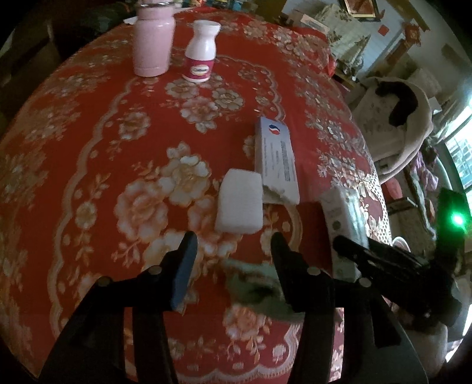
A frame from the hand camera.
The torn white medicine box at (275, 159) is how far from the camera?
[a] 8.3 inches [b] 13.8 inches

[a]

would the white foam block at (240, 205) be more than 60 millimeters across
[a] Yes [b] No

[b]

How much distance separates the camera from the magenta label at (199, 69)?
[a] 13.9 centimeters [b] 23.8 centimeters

[b]

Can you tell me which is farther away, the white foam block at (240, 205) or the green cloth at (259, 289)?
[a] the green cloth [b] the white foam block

[b]

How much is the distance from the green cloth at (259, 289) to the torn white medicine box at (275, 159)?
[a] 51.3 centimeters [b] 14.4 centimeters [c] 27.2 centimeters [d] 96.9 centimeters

[b]

